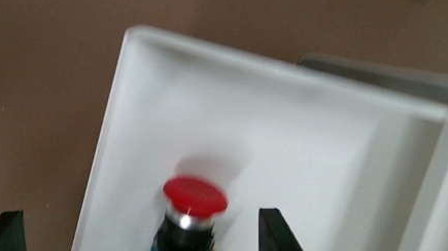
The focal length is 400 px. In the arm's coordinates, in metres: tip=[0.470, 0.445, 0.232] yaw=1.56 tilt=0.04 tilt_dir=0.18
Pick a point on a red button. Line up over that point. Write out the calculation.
Red button: pixel (191, 239)
Going straight down, the gripper lands at: (148, 147)
Gap right in the image ≈ 0.025 m
Gap up in the image ≈ -0.050 m
Image right, in the arm's axes = (cos(yaw), sin(yaw)) = (cos(1.56), sin(1.56)) = (0.011, 1.000)
Image up, in the arm's axes = (-sin(yaw), cos(yaw)) = (-1.000, 0.011)
Move = gap right × image right + gap up × image up = 0.025 × (0.011, 1.000) + (-0.050) × (-1.000, 0.011) = (0.050, 0.024) m
Goal = tip + move = (0.470, 0.445) + (0.050, 0.024) = (0.520, 0.469) m
Distance to move = √(0.050² + 0.024²) = 0.055 m
Lined up before moving (within 0.02 m)? 0.055 ≥ 0.02, so no
